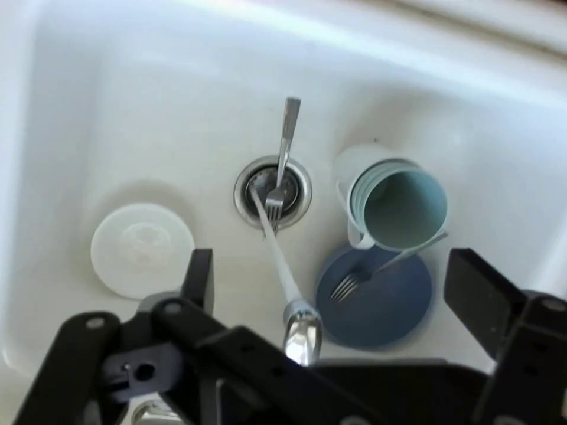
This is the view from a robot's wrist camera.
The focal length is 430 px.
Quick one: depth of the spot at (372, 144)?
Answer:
Estimated at 58.6 cm.
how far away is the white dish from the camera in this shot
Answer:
The depth is 59.6 cm.
